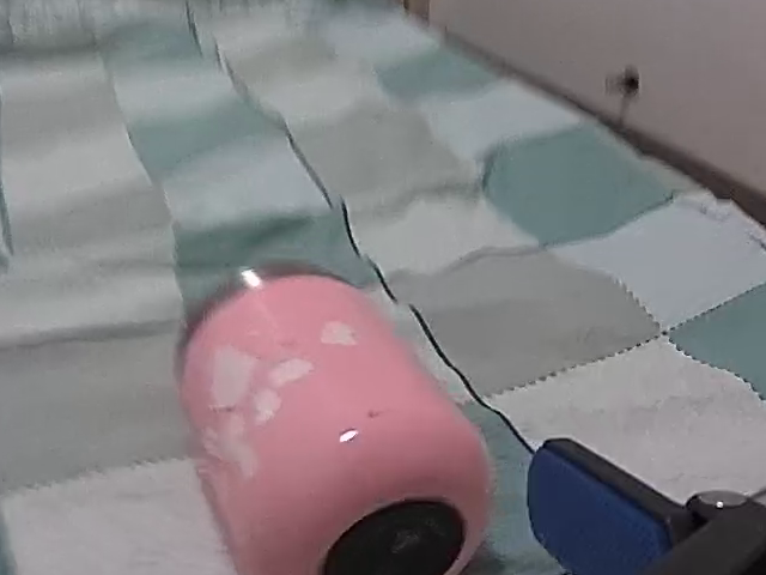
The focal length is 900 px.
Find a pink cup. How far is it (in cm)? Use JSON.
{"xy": [333, 455], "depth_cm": 23.9}
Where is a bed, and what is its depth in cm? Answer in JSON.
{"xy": [73, 195], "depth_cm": 57.1}
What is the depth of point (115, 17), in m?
0.87
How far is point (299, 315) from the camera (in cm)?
29.0
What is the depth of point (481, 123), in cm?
60.7
